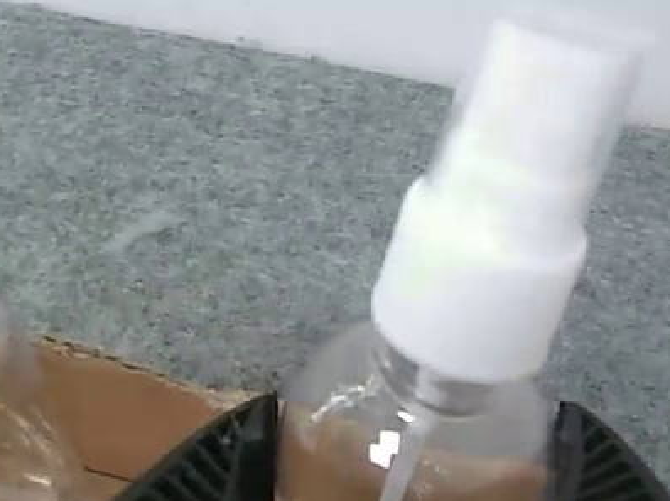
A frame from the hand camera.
| real distance the point at 665,174 to the point at 140,490 (centimetres) | 23.8 |
| real distance the point at 46,95 to the point at 41,75 (centimetres) | 1.2 |
| real distance the point at 152,90 to the point at 642,216 (centimetres) | 18.9 |
| the point at 140,490 depth (from camera) (centimetres) | 10.1 |
| the point at 642,216 z distance from camera (centimetres) | 26.4 |
| the point at 152,90 camera range (centimetres) | 30.1 |
| the point at 665,174 z-depth (centimetres) | 27.7 |
| range to the point at 46,95 (centimetres) | 29.3 |
